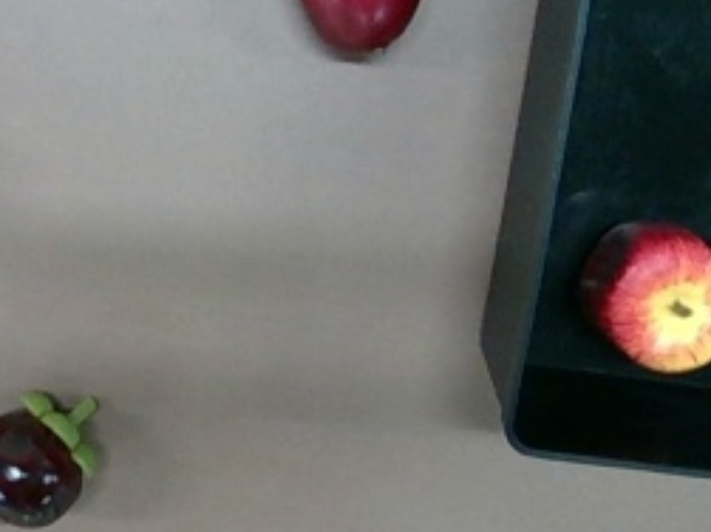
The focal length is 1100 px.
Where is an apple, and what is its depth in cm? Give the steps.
Position in the image: (658, 290)
Endpoints: (613, 343), (709, 247)
Span in the image = √((709 - 613)² + (343 - 247)²) = 136 px
Actual span ≈ 6.2 cm
Depth = focal length × actual span / span in the image = 1100 × 6.2 / 136 = 50.1 cm
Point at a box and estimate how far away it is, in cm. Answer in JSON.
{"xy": [709, 41], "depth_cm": 54.3}
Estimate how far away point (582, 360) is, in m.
0.571
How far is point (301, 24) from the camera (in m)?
0.546
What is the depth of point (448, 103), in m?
0.551
